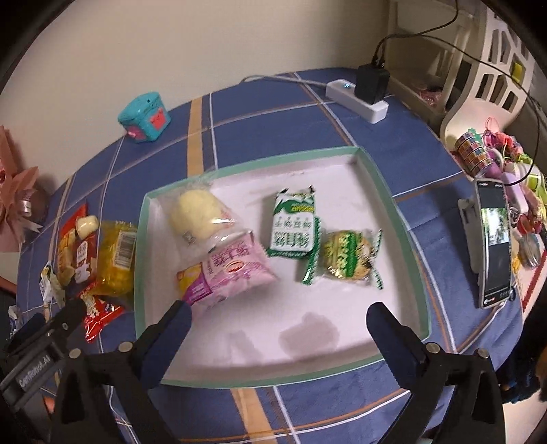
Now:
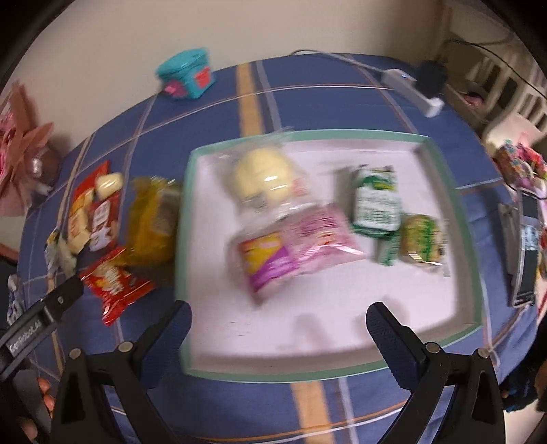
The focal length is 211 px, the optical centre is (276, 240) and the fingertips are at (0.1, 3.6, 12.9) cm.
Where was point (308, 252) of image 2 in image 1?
[220, 279]
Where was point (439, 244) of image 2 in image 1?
[367, 257]
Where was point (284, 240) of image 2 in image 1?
[203, 270]
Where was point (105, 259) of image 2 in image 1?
[86, 290]
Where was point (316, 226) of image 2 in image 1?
[229, 255]
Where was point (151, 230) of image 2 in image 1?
[115, 266]
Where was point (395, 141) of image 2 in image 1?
[324, 158]
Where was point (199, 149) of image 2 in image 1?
[149, 193]
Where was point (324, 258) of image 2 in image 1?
[233, 283]
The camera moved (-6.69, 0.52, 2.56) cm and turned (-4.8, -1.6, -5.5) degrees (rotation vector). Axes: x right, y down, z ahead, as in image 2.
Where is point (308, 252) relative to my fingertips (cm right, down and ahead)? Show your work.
Match in image 1: (220, 279)
Lens distortion: small
Without the rotation = (220, 279) rotated by (4.8, 1.6, 5.5) degrees = (224, 256)
Shift in x = 224 - 308 = -84 px
Pixels from centre = 224 - 276 = -52 px
Depth = (focal length * move right - pixels from centre * move ahead) / shift = (211 * (-6.69) - (-52) * 2.56) / (-84) = (-1411.59 - (-133.12)) / (-84) = -1278.47 / (-84) = 15.2 cm
Right of the camera = (x - centre x) * depth / focal length = (308 - 276) * 15.2 / 211 = 2.3 cm
Down from the camera = (y - centre y) * depth / focal length = (252 - 240) * 15.2 / 211 = 0.9 cm
From the fingertips = (right, down, depth) - fingertips = (2.3, 0.9, 15.2) - (0.1, 3.6, 12.9) = (2.2, -2.7, 2.3) cm
Between the fingers? no
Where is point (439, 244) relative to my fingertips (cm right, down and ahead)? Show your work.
Match in image 1: (367, 257)
Lens distortion: too large to triangulate
Estimated depth ≈ 15.6 cm
Right of the camera ≈ 15.4 cm
Down from the camera ≈ 0.3 cm
From the fingertips = (right, down, depth) - fingertips = (15.4, 0.3, 15.6) - (0.1, 3.6, 12.9) = (15.3, -3.3, 2.7) cm
Between the fingers? no
